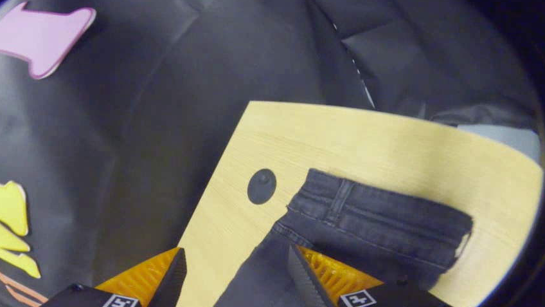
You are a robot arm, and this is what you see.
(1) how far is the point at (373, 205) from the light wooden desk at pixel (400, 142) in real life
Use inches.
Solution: Roughly 3.2 inches.
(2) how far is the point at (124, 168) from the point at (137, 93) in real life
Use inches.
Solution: Roughly 6.0 inches.
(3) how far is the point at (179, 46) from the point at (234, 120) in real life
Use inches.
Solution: Roughly 8.2 inches.
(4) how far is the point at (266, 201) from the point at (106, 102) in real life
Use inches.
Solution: Roughly 12.4 inches.
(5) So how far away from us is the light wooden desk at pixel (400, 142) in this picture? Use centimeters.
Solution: Roughly 18.3 centimeters.
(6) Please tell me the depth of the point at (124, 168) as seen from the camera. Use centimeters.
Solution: Roughly 28.6 centimeters.
